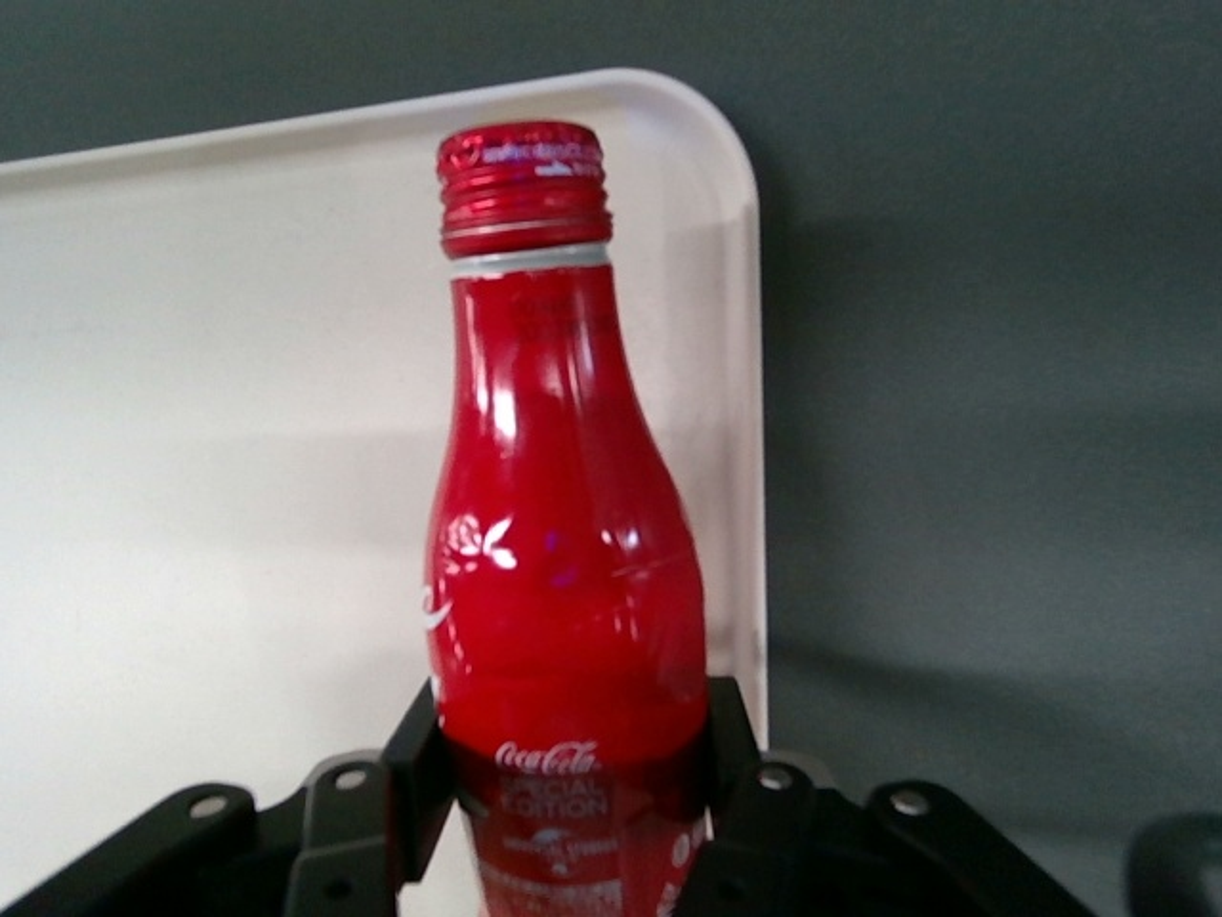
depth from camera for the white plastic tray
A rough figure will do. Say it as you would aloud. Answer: Twenty-two centimetres
